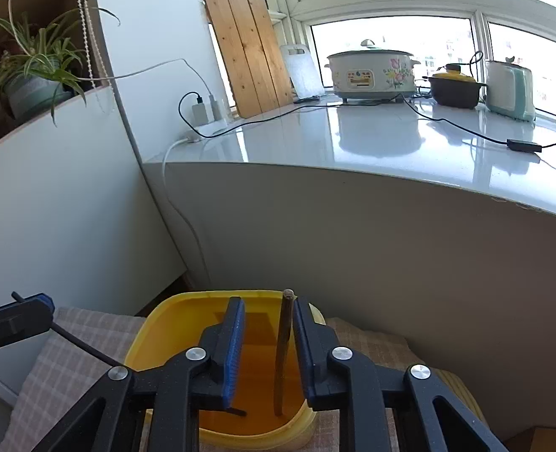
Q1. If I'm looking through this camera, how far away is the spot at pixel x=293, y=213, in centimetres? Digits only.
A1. 31.5

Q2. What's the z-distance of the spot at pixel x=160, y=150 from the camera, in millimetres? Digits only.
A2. 534

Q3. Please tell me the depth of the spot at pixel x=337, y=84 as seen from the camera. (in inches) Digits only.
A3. 25.4

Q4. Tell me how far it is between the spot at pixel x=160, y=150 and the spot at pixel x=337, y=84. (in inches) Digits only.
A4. 19.8

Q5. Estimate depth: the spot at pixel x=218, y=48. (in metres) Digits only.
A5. 0.577

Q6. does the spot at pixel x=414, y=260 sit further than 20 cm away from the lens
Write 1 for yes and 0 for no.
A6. 1

